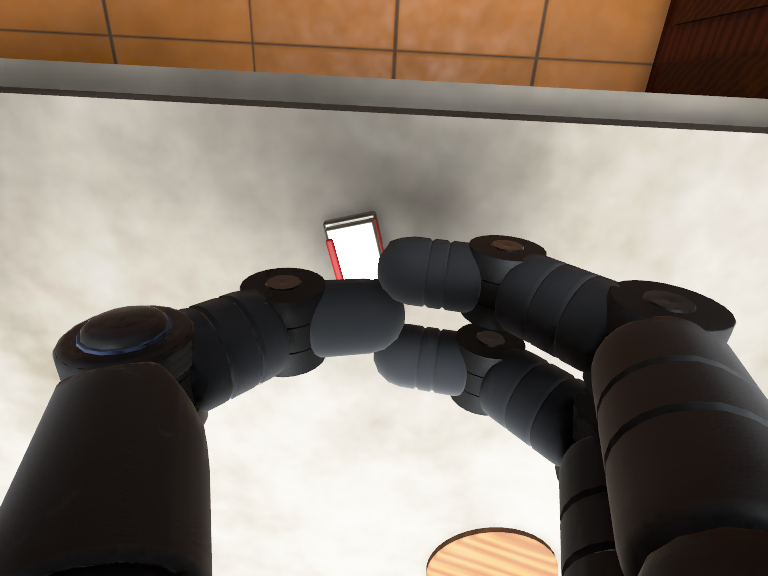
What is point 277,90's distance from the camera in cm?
24.9

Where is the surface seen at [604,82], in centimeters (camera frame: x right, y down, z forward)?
(50.4, -47.0, 97.4)

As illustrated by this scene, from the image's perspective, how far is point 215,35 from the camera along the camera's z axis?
95.2 centimetres

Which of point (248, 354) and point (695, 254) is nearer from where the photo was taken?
point (248, 354)

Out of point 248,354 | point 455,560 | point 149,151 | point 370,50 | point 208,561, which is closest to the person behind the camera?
point 208,561

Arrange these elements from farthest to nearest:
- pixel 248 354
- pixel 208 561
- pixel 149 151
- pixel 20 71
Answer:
pixel 20 71 → pixel 149 151 → pixel 248 354 → pixel 208 561

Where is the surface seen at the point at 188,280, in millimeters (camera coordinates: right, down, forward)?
(-109, -4, 238)

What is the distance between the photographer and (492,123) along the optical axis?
0.198 m

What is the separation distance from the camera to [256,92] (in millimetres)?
250

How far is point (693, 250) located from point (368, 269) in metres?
0.170

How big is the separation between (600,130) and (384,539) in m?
0.315

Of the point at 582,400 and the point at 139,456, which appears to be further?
the point at 582,400

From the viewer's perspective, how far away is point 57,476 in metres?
0.059

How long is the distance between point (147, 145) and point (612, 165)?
0.225m

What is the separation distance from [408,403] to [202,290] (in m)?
0.142

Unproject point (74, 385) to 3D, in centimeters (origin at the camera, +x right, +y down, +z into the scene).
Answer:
(-5.6, 1.8, 7.7)

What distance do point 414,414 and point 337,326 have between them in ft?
0.573

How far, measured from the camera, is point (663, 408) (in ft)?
0.200

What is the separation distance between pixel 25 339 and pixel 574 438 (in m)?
0.305

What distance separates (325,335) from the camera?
0.119m

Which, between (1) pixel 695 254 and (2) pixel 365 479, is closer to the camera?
(1) pixel 695 254

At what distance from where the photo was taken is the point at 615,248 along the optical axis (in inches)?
8.79

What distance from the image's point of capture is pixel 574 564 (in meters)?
0.076
